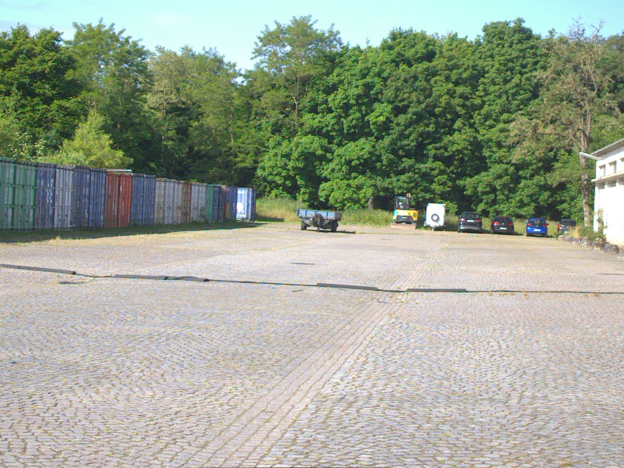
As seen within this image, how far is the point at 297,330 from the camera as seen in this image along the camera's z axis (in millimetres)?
16636

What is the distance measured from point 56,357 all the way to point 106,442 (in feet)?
12.7

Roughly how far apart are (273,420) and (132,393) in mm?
1317

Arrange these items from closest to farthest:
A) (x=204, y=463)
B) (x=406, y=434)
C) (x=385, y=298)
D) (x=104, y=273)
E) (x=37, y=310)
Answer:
(x=204, y=463) → (x=406, y=434) → (x=37, y=310) → (x=385, y=298) → (x=104, y=273)

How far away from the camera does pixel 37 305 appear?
18.0 m

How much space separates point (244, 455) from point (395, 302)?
1608cm

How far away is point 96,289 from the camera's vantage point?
22.1 metres

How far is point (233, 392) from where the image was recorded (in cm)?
1088

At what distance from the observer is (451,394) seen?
37.3 feet

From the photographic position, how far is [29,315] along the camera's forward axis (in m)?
16.5

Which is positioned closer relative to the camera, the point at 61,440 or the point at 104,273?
the point at 61,440

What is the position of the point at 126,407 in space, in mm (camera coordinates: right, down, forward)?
(-1342, 1242, 9624)

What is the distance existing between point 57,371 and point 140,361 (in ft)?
3.79

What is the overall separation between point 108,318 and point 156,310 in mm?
1763

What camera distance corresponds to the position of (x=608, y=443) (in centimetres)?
907

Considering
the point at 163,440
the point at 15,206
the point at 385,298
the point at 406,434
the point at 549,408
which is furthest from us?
the point at 15,206

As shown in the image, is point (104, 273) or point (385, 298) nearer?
point (385, 298)

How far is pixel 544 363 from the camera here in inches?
553

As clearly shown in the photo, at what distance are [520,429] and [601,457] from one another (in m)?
1.15

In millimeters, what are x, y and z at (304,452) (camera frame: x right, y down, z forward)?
(-47, 1377, 8495)

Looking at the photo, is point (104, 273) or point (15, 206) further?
point (15, 206)

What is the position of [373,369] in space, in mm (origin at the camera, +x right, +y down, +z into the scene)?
(603, 1313, 13046)

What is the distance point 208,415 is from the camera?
9.64 metres
